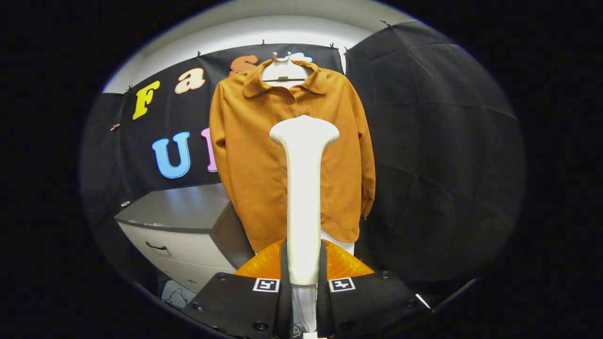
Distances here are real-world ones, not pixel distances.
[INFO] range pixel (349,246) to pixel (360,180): 267 mm
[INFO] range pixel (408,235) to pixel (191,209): 964 mm
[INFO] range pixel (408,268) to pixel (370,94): 1264 mm
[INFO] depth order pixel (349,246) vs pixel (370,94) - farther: pixel (370,94)
